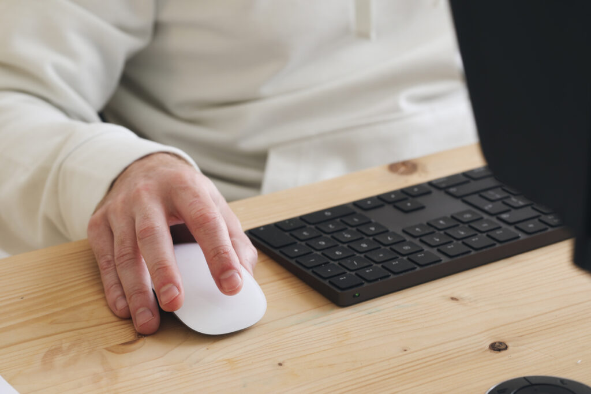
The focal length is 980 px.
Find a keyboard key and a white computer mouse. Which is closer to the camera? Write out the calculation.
Keyboard key: at (473, 187), depth ≈ 77.0 cm
White computer mouse: at (212, 299), depth ≈ 64.1 cm
Depths: 64.1 < 77.0
Closer: white computer mouse
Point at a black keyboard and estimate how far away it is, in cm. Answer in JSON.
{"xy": [407, 236], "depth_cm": 70.1}
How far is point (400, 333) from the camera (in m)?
0.610
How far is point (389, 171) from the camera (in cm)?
84.3
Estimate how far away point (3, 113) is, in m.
0.904
